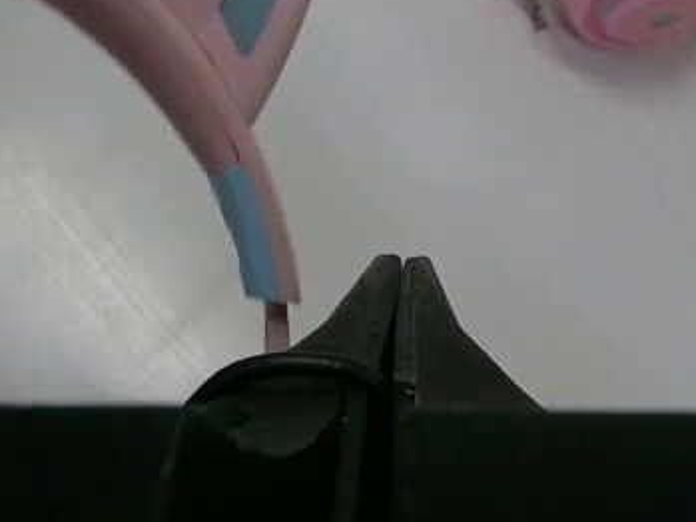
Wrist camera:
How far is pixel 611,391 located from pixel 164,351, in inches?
8.4

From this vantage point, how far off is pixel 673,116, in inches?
17.9

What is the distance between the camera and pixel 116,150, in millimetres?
388

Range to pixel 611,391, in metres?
0.387

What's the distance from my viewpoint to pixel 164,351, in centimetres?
36.0

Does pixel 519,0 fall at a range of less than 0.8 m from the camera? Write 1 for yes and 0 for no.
1

